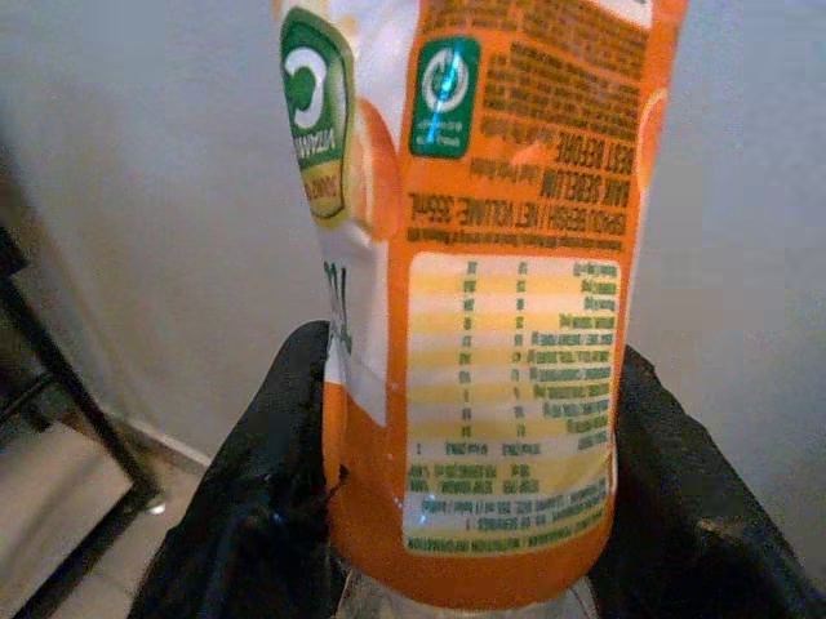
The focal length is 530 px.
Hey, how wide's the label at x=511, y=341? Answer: About 1.0 in
